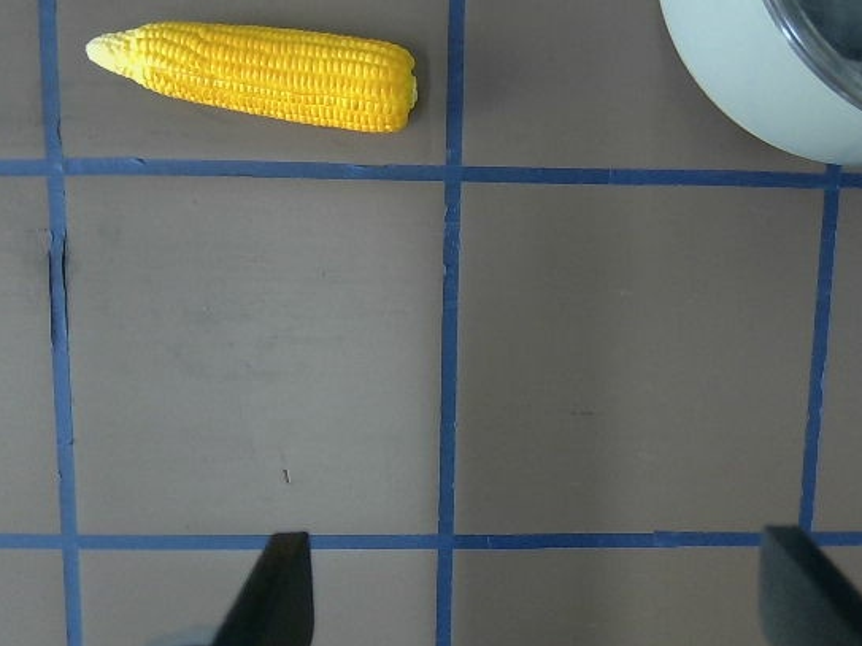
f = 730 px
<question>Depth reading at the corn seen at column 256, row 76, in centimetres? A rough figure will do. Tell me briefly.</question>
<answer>I'd estimate 40cm.</answer>
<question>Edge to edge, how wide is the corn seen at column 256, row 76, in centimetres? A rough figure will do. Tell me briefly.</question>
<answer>Just about 5cm.</answer>
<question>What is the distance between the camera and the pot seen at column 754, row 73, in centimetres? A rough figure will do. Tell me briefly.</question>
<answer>The camera is 36cm from the pot seen at column 754, row 73.</answer>
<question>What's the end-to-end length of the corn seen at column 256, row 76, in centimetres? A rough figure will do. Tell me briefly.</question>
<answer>About 19cm.</answer>
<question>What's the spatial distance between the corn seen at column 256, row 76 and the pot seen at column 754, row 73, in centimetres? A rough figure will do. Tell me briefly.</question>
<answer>roughly 26cm</answer>
